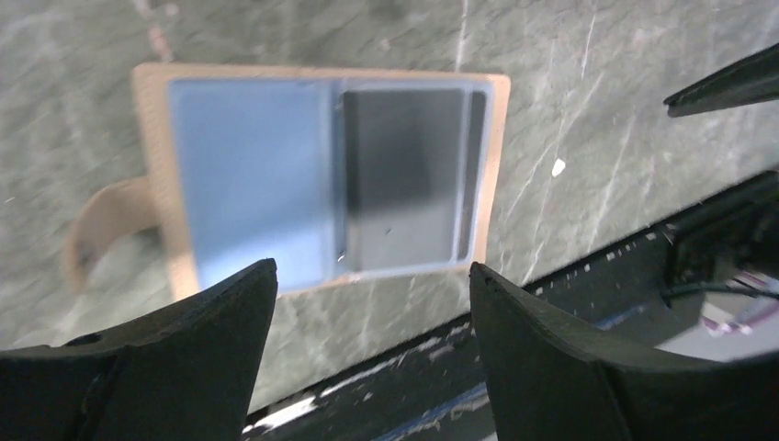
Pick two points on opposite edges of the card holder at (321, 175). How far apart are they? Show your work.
Physical size ≈ 17.5 cm
Edges: (126, 180), (494, 190)
Apparent size = √((494 - 126)² + (190 - 180)²) = 368 px
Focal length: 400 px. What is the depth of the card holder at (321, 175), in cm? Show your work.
Depth = focal length · physical size / apparent size = 400 · 17.5 / 368 = 19.0 cm
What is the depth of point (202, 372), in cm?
9.1
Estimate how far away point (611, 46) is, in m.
0.212
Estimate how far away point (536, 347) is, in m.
0.083
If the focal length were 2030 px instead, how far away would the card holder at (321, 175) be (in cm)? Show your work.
Depth = focal length · physical size / apparent size = 2030 · 17.5 / 368 = 96.5 cm
